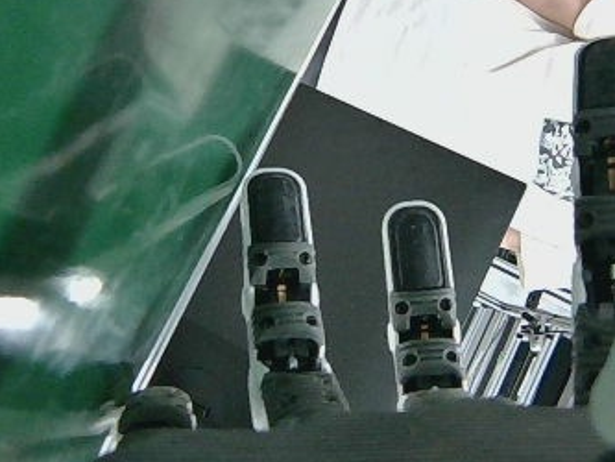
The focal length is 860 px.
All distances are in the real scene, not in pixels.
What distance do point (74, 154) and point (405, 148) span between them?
56.2cm

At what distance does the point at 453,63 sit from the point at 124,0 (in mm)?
1140

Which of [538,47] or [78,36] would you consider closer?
[78,36]

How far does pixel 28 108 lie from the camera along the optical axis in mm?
88

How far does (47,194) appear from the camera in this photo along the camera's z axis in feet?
0.348

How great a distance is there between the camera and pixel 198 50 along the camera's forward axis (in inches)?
5.38

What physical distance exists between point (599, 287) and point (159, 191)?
88 mm

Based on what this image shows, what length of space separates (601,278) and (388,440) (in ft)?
0.301

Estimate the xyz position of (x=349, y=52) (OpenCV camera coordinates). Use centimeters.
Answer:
(6.1, -25.7, 121.9)

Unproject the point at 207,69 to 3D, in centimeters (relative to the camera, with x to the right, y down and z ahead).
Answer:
(-1.7, -2.8, 14.9)

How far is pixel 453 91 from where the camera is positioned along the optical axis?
47.34 inches

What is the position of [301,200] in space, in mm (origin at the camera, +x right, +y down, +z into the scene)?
(-1, -8, 236)

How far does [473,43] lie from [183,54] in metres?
1.111

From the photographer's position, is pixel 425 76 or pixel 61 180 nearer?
pixel 61 180

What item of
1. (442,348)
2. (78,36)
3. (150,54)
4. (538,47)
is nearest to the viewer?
(78,36)

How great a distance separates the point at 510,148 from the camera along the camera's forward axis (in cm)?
120.7

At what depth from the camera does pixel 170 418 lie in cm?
19.8

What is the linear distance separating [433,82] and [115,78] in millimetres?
1132

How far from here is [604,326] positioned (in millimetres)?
164

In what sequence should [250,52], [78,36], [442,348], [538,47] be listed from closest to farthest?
[78,36] < [250,52] < [442,348] < [538,47]

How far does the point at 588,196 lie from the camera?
0.579 feet

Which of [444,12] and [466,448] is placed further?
[444,12]

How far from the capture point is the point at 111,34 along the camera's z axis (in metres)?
0.098
